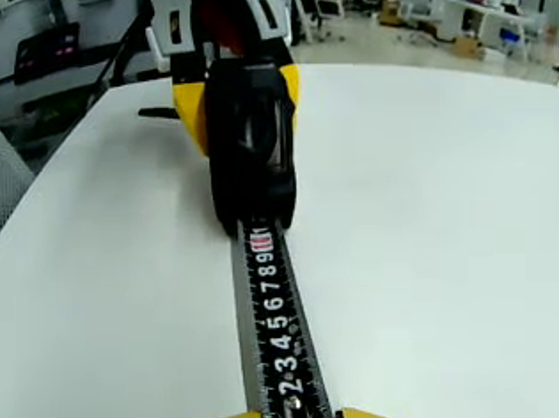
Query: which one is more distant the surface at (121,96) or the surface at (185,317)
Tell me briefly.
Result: The surface at (121,96) sits farther back.
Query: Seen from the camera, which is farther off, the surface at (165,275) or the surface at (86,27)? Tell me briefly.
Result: The surface at (86,27) is the farther one.
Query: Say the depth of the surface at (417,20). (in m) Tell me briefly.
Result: 4.320 m, roughly.
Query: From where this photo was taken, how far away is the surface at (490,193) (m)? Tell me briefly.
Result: It's 0.246 m away.
